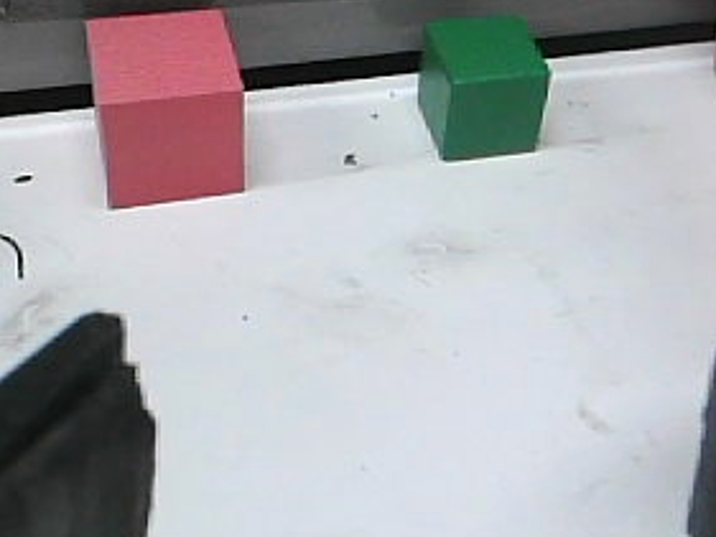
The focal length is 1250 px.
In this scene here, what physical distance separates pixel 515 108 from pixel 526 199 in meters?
0.043

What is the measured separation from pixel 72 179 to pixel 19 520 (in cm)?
49.5

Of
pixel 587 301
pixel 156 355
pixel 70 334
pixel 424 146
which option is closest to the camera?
pixel 70 334

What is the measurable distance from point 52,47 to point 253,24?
3.62 inches

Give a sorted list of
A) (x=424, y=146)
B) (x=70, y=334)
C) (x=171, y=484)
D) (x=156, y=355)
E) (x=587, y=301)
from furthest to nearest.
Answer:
1. (x=424, y=146)
2. (x=587, y=301)
3. (x=156, y=355)
4. (x=171, y=484)
5. (x=70, y=334)

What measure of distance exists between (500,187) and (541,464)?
152 mm

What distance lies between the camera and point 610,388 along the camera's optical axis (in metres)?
0.502

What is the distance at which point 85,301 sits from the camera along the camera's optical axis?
51.9 cm

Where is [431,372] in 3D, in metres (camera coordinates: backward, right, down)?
(-0.502, 0.030, 0.041)

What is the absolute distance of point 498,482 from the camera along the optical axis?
0.468 m

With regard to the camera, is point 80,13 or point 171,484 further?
point 80,13

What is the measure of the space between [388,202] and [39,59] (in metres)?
0.174

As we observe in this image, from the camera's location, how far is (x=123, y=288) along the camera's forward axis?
20.65 inches

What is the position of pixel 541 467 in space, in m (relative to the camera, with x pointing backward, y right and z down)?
(-0.474, 0.069, 0.074)

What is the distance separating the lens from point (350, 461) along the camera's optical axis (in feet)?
1.544

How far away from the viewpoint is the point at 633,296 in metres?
0.535

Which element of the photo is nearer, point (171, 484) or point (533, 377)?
point (171, 484)

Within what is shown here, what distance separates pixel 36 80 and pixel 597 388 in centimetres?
29.5

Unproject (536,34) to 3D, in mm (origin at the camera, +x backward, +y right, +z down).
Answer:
(-639, 93, -122)

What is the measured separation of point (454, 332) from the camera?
0.517 meters

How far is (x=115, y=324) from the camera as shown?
0.349ft

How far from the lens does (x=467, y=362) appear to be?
19.92 inches

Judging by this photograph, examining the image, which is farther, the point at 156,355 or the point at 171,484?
the point at 156,355
